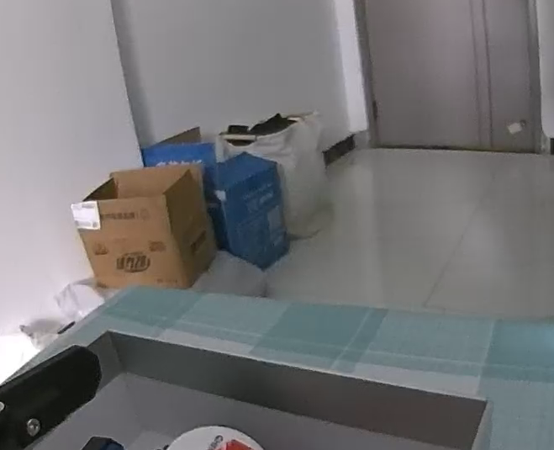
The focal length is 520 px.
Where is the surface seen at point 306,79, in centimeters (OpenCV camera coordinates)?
(11.3, -61.5, 213.2)

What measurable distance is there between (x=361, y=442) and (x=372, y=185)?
182.1 cm

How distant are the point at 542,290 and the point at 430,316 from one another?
3.006 ft

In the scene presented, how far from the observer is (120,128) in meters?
1.280

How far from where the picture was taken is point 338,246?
58.12 inches

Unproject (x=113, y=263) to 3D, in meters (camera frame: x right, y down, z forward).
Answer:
(-0.365, 0.078, 1.118)

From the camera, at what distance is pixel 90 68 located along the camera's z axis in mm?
1180

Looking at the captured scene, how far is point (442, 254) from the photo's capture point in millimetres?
1329

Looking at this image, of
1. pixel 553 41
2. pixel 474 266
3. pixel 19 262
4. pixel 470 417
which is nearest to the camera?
pixel 470 417

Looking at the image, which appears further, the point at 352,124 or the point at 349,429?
the point at 352,124

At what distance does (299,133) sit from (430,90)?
1064 millimetres

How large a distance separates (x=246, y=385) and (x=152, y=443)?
3.15 inches

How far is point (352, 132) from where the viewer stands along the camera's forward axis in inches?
99.62

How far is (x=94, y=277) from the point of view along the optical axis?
1.203 m

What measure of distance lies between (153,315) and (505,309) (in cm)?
87.7

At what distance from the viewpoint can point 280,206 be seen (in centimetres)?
142.9

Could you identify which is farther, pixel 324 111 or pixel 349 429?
pixel 324 111

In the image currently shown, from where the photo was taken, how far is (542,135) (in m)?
2.076

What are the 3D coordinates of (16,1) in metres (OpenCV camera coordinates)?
(-0.588, -0.510, 0.978)

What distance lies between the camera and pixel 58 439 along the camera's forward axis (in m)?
0.208

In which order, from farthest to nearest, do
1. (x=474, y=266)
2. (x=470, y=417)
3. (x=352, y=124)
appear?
(x=352, y=124) → (x=474, y=266) → (x=470, y=417)

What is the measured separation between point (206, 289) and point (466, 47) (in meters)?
1.702
